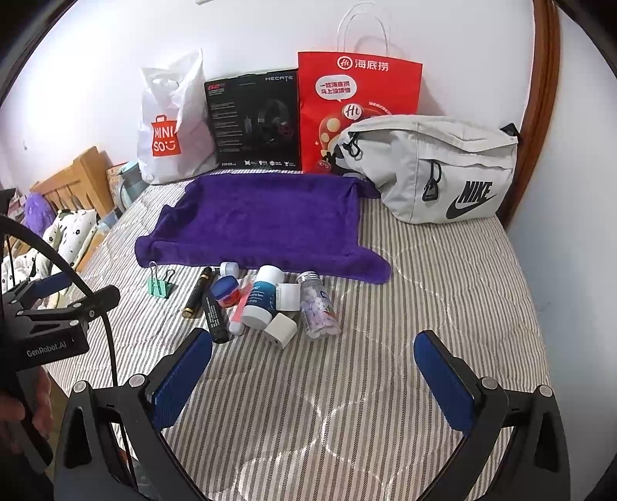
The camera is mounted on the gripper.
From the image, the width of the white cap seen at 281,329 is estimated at 3 centimetres.
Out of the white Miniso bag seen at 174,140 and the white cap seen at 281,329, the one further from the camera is the white Miniso bag.
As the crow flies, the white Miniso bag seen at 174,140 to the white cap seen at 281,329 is 47 centimetres.
